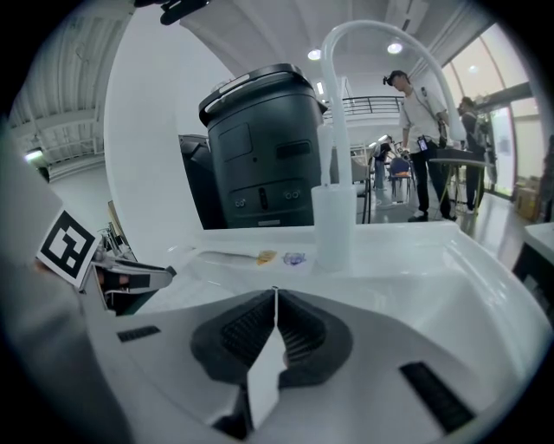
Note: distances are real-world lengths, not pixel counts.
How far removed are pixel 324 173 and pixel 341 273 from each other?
0.438ft

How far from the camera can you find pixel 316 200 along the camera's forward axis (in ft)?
0.514

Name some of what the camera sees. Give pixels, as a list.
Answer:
- faucet [333,130]
- person [424,139]

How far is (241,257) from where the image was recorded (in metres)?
0.254

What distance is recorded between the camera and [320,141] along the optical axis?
0.301ft

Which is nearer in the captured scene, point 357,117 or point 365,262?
point 365,262

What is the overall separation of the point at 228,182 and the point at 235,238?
12.91 inches

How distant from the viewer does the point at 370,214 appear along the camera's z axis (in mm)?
1604

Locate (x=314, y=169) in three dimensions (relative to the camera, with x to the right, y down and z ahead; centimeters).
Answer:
(12.9, -19.1, 43.1)

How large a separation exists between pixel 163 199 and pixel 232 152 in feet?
1.029

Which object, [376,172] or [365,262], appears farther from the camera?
[376,172]

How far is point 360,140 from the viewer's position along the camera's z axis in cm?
391.4

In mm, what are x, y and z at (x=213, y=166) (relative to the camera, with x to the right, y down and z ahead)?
(-311, -275, 565)

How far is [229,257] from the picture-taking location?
0.262 metres

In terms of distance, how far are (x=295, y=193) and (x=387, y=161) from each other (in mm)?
3686

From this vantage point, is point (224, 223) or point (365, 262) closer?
point (365, 262)

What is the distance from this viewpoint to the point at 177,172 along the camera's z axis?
362mm

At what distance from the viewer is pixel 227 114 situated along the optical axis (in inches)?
16.67
